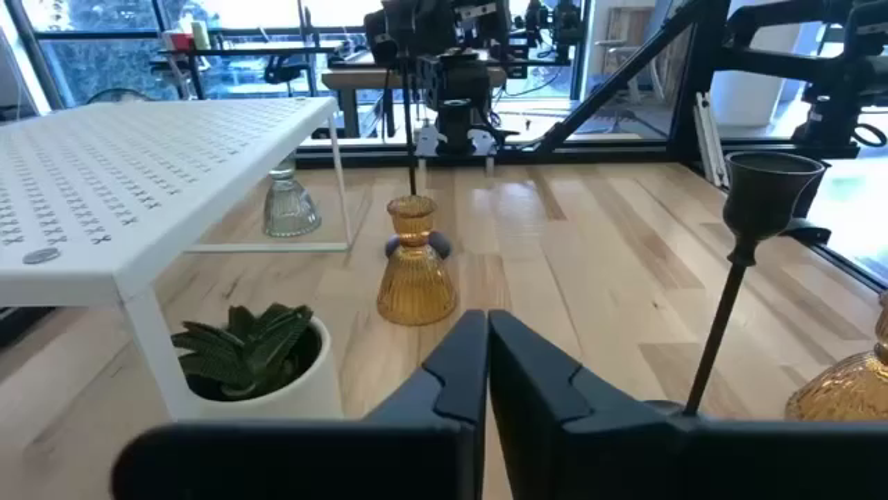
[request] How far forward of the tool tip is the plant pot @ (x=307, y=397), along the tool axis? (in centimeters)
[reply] About 8.6cm, forward only.
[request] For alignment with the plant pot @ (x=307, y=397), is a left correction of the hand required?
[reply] yes
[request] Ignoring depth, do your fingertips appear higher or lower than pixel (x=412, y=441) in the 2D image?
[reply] In the 2D image, the fingertips appear higher than pixel (x=412, y=441).
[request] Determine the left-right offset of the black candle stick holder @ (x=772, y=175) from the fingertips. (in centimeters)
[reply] It's 11.7cm to the right.
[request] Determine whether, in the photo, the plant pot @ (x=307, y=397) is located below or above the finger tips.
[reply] The plant pot @ (x=307, y=397) appears below the finger tips in the photo.
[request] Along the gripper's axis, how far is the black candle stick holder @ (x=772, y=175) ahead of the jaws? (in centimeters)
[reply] I'd say 7.9cm.
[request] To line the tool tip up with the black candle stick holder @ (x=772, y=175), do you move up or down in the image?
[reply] Shift up, then it points at the black candle stick holder @ (x=772, y=175).
